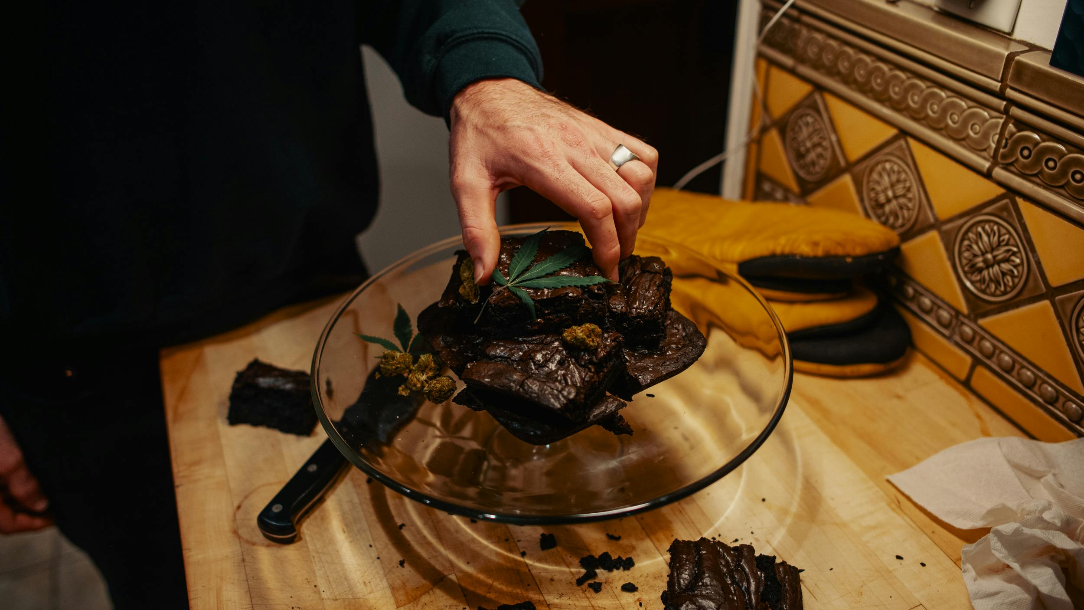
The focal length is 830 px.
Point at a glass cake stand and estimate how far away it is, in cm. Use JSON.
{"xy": [573, 465], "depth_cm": 49.6}
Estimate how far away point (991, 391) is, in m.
0.613
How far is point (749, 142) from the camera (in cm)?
84.2
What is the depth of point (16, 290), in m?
0.604
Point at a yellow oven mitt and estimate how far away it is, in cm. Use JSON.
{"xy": [775, 242], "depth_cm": 64.3}
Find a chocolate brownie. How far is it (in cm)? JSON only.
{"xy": [544, 299], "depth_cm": 47.5}
